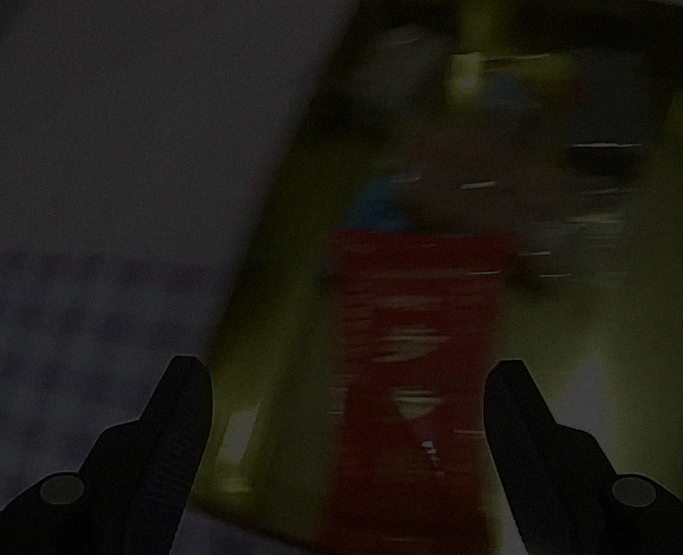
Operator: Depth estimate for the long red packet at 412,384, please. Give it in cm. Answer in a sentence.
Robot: The depth is 19.2 centimetres.
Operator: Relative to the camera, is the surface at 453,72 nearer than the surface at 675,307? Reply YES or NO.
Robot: NO
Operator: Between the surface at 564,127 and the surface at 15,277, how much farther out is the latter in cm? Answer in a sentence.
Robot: Depth difference is 4.0 centimetres.
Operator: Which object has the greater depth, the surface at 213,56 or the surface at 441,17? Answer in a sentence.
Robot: That's the surface at 213,56.
